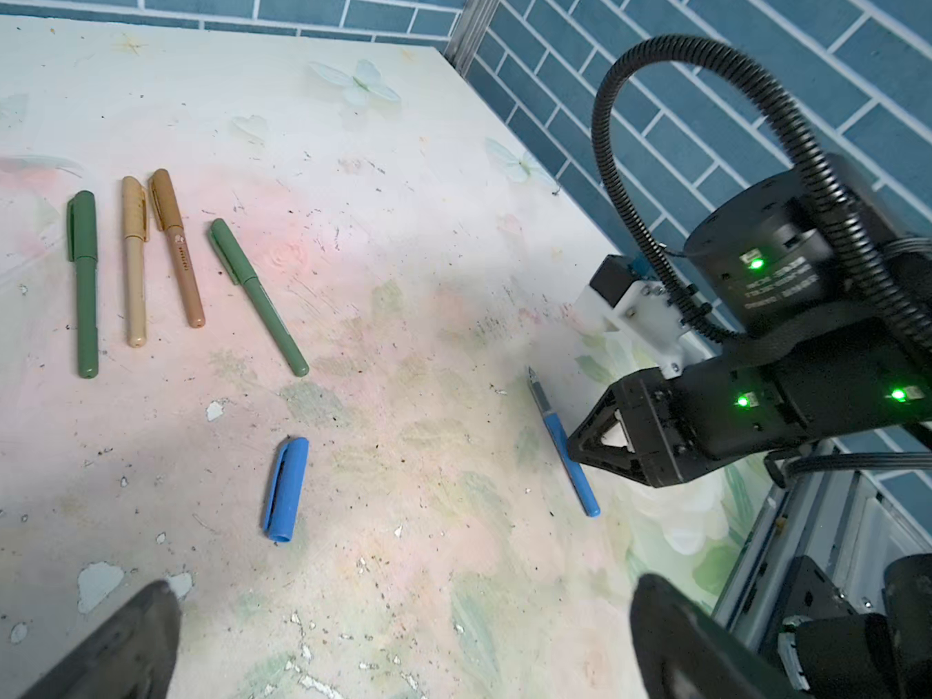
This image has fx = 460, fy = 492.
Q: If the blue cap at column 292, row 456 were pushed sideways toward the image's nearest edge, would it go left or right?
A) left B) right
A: A
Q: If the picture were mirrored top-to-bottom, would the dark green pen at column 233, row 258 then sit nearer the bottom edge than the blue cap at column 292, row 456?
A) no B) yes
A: B
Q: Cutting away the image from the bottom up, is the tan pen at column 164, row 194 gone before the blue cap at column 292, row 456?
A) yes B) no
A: B
